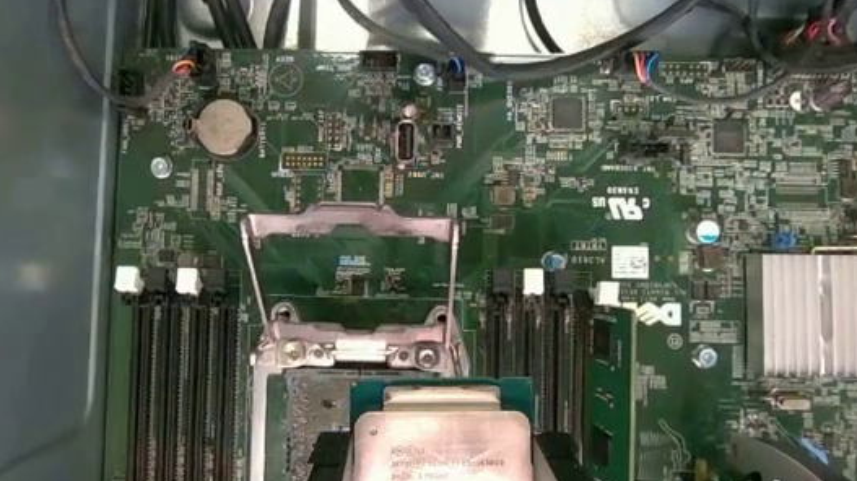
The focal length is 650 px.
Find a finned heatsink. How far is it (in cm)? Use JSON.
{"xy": [818, 319], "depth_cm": 21.3}
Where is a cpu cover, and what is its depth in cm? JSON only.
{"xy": [350, 225], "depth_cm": 23.0}
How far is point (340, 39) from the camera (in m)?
0.249
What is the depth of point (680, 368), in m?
0.225
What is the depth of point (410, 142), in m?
0.221
